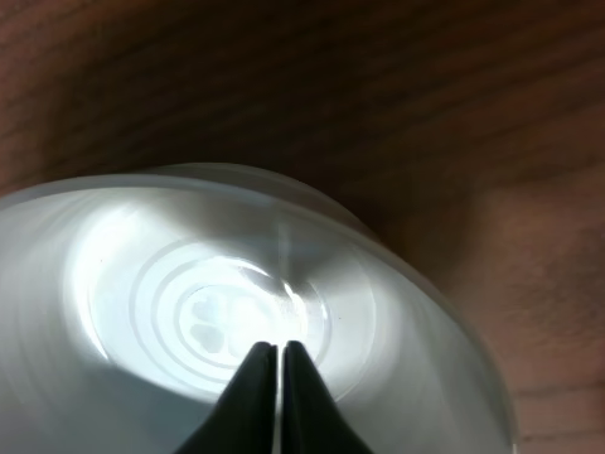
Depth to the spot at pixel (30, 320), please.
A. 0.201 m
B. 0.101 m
B

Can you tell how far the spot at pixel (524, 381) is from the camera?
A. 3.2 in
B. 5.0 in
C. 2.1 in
B

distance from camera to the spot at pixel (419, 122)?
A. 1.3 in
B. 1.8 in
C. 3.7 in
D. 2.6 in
C

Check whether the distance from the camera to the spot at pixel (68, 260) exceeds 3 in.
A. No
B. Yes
B

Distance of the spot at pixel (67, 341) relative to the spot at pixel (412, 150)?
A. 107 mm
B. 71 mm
A

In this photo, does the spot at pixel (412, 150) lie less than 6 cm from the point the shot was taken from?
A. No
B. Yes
A

